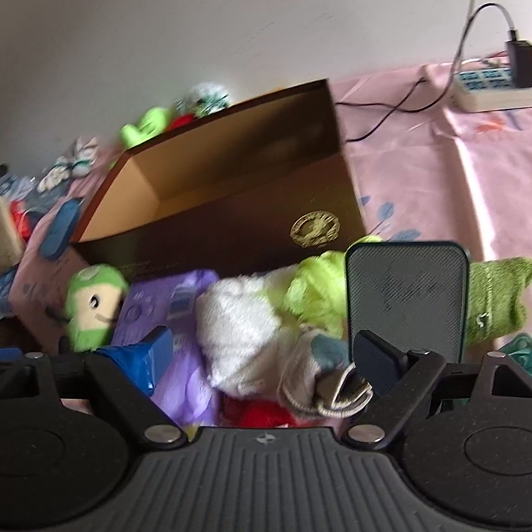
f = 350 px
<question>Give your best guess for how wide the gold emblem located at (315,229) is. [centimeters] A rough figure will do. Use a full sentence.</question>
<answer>Edge to edge, the gold emblem located at (315,229) spans 4 cm.</answer>
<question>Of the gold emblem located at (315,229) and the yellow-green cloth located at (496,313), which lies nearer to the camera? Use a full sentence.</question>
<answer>Of the two, the gold emblem located at (315,229) and the yellow-green cloth located at (496,313), the one nearest the camera is the yellow-green cloth.</answer>
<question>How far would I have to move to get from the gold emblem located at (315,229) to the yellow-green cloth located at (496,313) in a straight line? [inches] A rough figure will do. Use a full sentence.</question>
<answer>The yellow-green cloth located at (496,313) lies at a distance from the gold emblem located at (315,229) of about 6 in.</answer>
